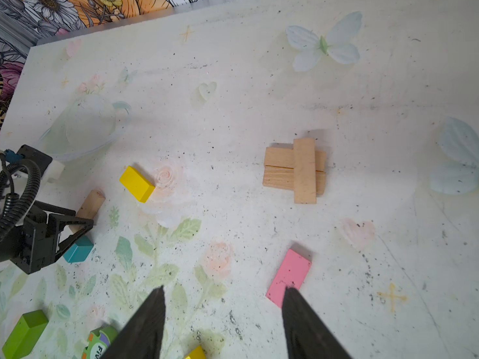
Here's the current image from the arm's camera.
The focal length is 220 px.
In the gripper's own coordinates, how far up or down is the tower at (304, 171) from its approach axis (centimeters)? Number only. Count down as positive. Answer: +2.6
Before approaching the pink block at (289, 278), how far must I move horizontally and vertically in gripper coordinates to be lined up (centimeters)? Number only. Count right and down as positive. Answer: (+7.8, +12.5)
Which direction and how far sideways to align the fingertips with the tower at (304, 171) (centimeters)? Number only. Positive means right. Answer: +9.9
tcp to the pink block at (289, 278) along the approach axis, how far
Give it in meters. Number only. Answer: 0.113
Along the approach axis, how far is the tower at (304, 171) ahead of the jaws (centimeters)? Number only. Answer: 17.1
